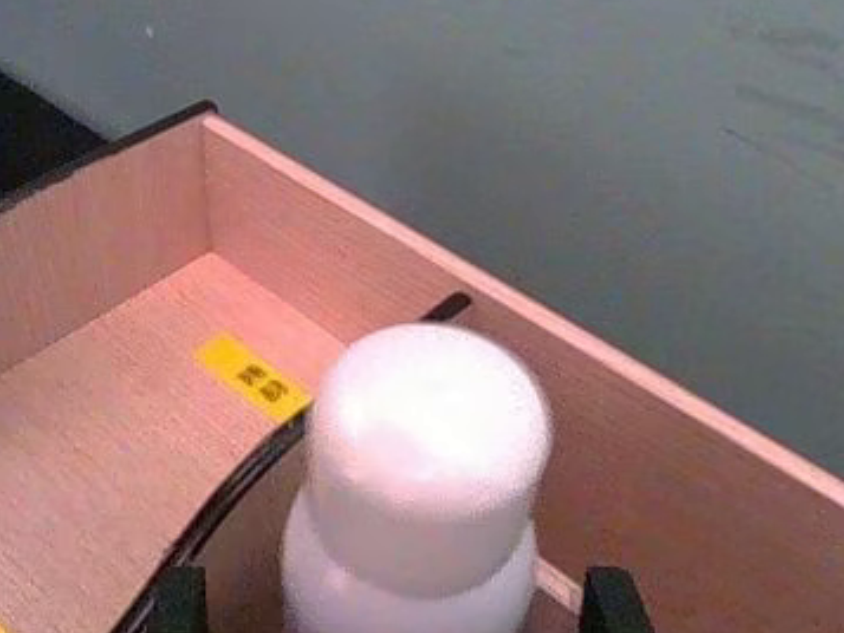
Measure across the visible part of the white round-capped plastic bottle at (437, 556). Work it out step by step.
Real size ~ 4.1 cm
Edge pixels: (285, 538), (532, 568)
Size in the image = sqrt((532 - 285)**2 + (568 - 538)**2) = 249 px
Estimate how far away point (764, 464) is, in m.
0.199
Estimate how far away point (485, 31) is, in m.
0.316
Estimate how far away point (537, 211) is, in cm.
34.3
